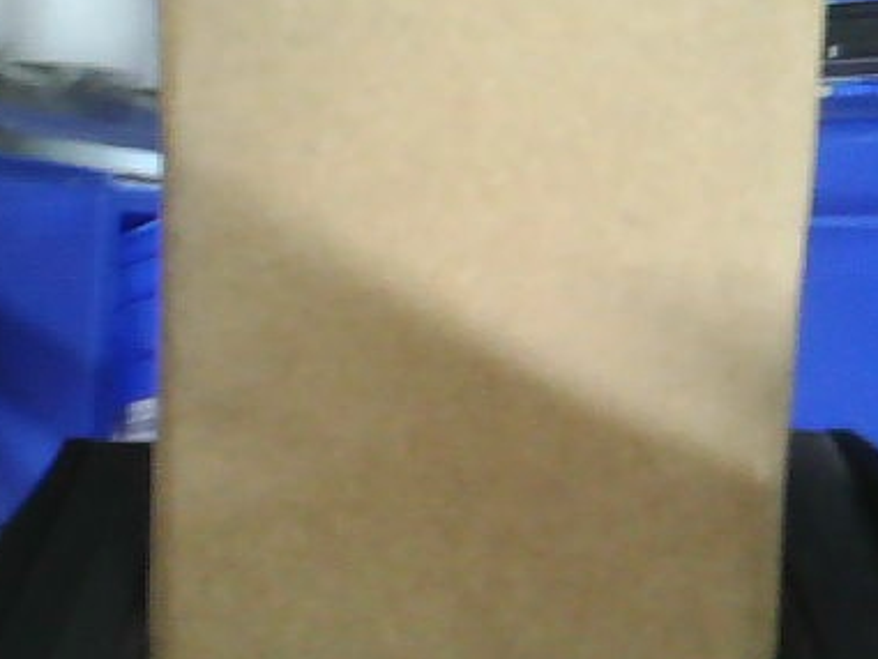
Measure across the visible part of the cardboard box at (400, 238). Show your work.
Physical span: about 4.6 cm
Edges: (166, 237), (802, 241)
Apparent span = sqrt((802 - 166)^2 + (241 - 237)^2) = 636 px
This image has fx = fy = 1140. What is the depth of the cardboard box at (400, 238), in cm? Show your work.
Distance from the camera = focal length * physical span / apparent span = 1140 * 4.6 / 636 = 8.2 cm
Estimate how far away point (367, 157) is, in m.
0.079
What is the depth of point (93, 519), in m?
0.091
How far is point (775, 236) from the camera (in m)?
0.083
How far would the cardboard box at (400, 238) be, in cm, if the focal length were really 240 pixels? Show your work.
Distance from the camera = focal length * physical span / apparent span = 240 * 4.6 / 636 = 1.7 cm
